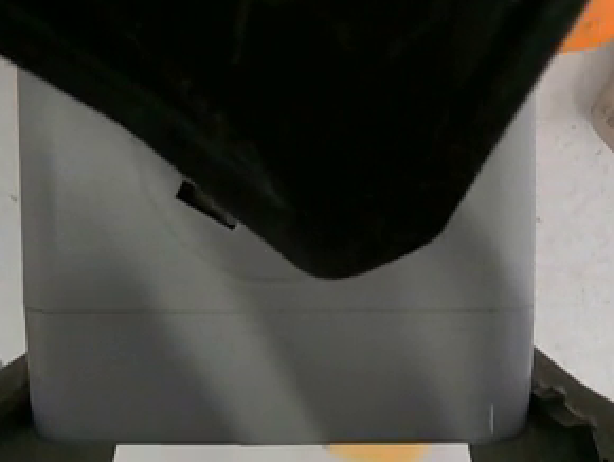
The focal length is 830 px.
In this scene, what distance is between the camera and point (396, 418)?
0.09 meters

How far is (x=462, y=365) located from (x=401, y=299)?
0.034 ft

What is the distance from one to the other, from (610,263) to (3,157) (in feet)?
0.69

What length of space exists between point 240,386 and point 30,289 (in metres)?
0.03

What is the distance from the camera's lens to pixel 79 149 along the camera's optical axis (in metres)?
0.09

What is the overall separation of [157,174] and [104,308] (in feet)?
0.05

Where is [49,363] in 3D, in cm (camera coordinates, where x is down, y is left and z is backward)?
(1.5, 2.9, -9.3)

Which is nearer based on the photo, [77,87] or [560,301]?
[77,87]

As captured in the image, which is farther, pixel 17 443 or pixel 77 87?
pixel 17 443

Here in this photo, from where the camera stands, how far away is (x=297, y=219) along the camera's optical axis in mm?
65

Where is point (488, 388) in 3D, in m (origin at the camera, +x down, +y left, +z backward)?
(0.018, -0.021, -0.093)

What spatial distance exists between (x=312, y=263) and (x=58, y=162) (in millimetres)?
35

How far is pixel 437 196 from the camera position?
67 millimetres

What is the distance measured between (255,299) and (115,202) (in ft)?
0.06

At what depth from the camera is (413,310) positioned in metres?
0.09

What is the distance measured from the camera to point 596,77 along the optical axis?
259mm

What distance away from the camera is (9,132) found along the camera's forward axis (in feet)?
0.84

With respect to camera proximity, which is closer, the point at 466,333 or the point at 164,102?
the point at 164,102

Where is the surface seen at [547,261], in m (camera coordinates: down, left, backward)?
(0.011, -0.086, -0.295)

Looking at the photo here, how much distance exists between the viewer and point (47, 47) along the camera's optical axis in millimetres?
47

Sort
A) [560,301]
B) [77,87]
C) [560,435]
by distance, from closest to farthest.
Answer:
[77,87]
[560,435]
[560,301]

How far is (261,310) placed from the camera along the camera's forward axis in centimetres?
9.2

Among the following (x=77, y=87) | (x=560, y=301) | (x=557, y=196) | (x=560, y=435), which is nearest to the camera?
(x=77, y=87)
